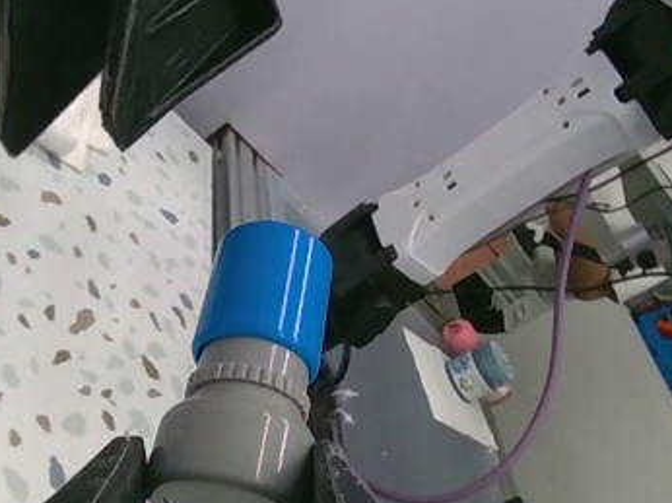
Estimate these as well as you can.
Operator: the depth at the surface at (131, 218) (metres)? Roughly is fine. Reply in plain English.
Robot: The surface at (131, 218) sits 0.59 m from the camera.
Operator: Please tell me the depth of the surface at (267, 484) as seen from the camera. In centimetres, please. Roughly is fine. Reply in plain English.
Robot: In this image, the depth of the surface at (267, 484) is roughly 13 cm.
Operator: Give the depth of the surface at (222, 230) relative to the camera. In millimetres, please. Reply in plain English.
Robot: The estimated depth of the surface at (222, 230) from the camera is 719 mm.
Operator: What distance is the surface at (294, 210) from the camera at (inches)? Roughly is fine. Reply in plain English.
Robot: Seen from the camera, the surface at (294, 210) lies at a depth of 35 in.
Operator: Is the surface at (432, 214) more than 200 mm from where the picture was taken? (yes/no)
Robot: yes
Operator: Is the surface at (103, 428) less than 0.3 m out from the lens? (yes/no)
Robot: no
